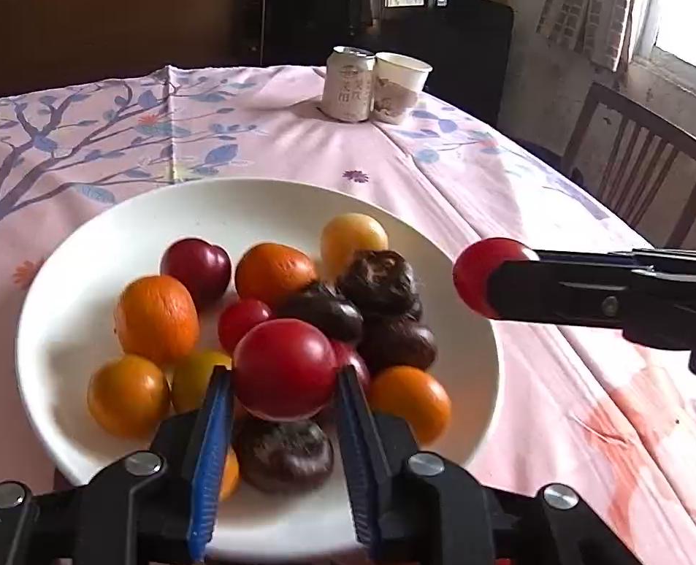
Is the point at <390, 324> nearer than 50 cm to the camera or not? Yes
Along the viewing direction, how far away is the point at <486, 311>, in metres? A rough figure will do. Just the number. 0.14
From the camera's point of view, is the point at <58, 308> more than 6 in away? Yes
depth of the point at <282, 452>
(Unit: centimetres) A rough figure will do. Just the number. 17
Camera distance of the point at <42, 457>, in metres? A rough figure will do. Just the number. 0.17
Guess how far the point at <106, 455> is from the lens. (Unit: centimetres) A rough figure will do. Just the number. 16
